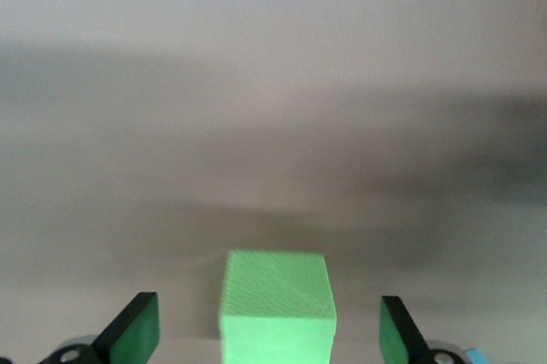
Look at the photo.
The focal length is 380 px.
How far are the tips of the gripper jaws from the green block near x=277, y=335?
1.4 cm
